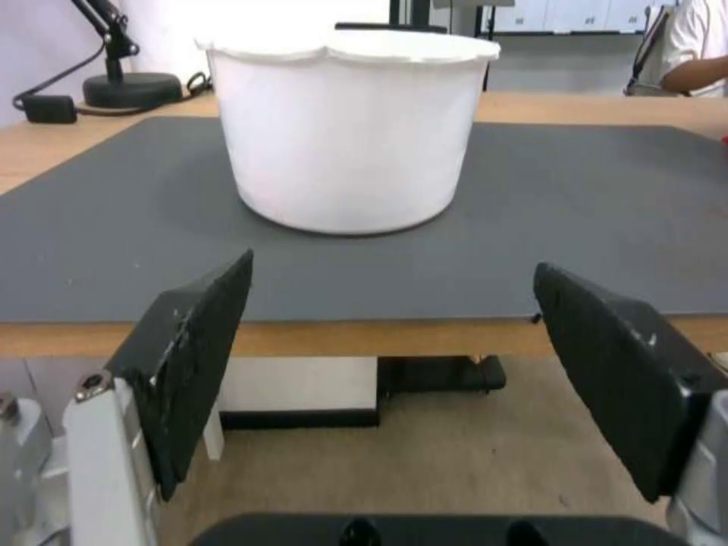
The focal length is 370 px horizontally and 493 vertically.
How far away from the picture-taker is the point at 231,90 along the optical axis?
0.24 m

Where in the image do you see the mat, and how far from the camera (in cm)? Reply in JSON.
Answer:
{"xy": [568, 212], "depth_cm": 30.0}

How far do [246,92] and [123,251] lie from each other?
0.11 metres

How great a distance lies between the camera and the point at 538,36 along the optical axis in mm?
2740

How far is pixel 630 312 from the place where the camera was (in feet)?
0.29

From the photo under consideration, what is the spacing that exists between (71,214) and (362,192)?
228 millimetres

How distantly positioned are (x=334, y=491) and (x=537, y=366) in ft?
2.70

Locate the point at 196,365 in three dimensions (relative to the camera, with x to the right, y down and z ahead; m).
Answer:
(-0.042, 0.017, 0.092)

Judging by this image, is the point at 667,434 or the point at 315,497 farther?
the point at 315,497

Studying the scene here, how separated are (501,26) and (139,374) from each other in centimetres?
298.0

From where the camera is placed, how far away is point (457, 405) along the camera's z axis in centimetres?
120.4

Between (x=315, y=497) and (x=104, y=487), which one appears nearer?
(x=104, y=487)

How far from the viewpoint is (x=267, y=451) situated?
1.07 metres

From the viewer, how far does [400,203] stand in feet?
0.86

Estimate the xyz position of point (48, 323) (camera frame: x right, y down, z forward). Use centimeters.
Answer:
(-16.6, 1.9, 19.1)

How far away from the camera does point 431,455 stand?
1.07m

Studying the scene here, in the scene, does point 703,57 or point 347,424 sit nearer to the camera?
point 347,424

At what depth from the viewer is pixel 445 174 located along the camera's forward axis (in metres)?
0.27
